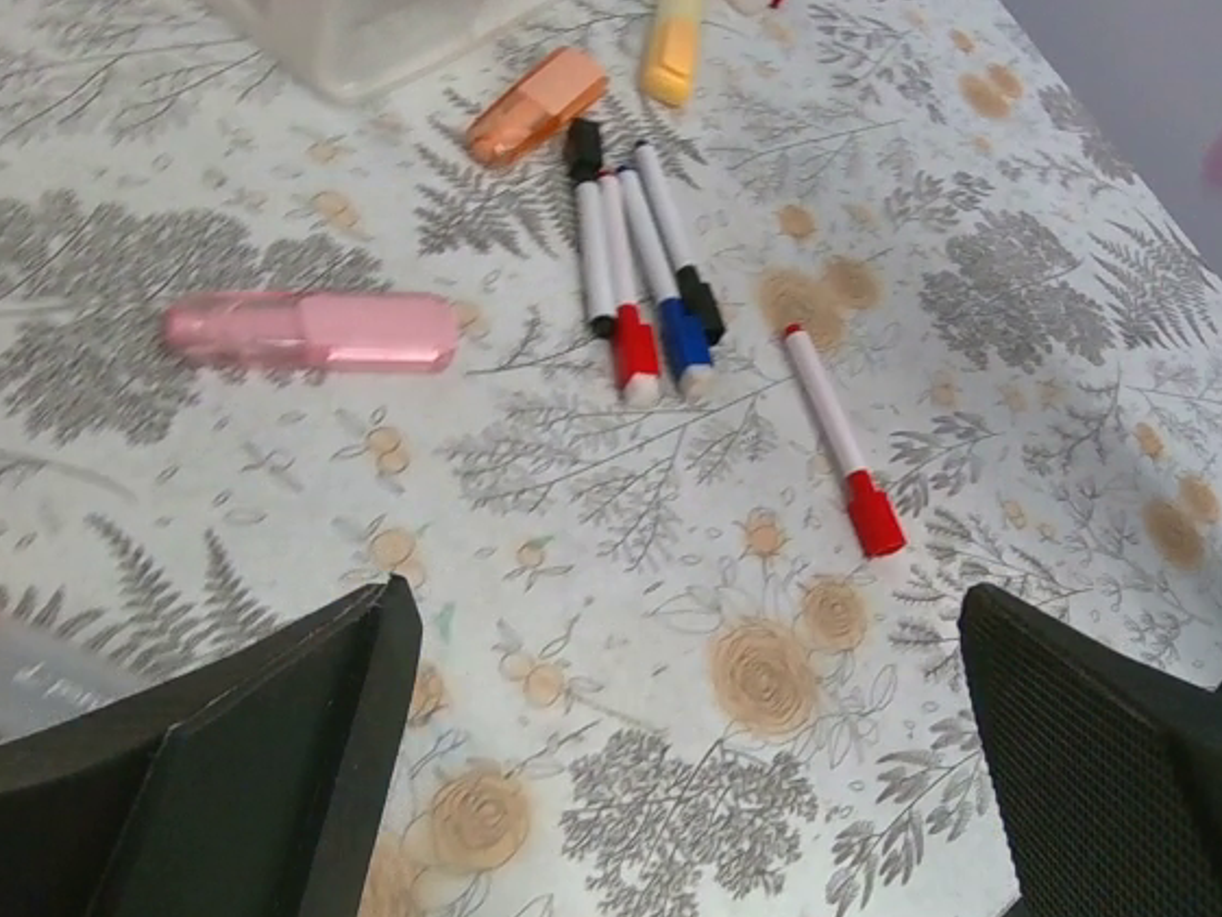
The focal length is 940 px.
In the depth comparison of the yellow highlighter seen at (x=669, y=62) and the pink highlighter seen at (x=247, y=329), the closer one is the pink highlighter.
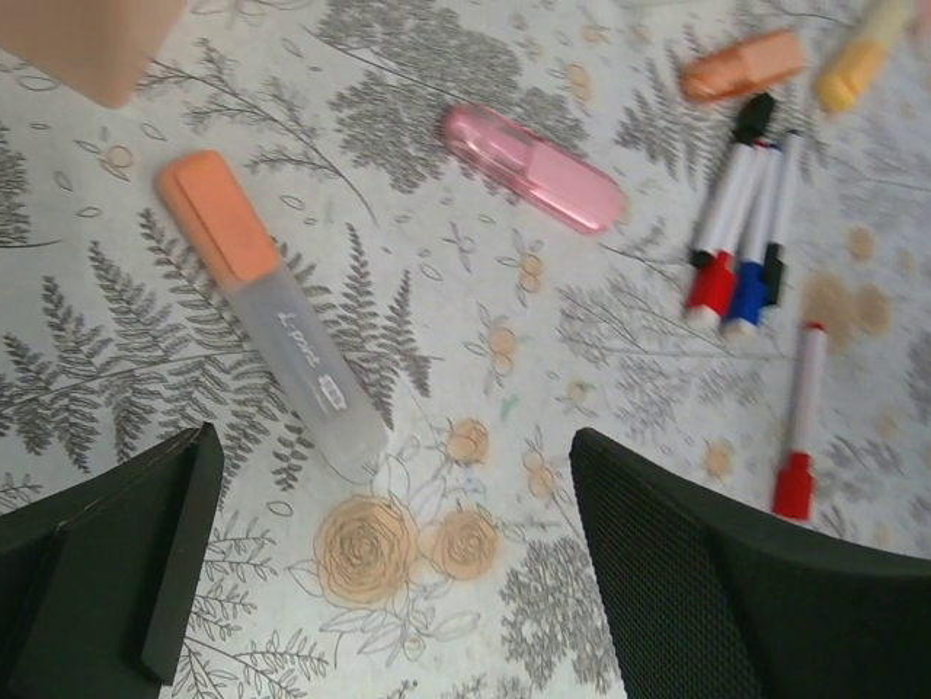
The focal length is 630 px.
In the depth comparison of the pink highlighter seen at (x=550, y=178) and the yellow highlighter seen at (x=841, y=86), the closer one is the pink highlighter.
